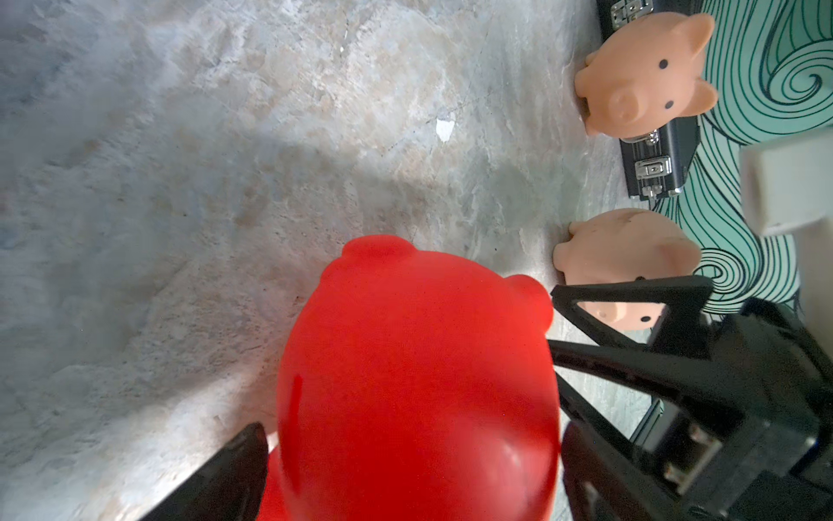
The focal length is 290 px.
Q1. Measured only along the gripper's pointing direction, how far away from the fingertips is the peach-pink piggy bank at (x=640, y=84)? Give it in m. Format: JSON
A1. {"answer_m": 0.270}

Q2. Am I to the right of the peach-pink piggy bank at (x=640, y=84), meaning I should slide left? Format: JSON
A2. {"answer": false}

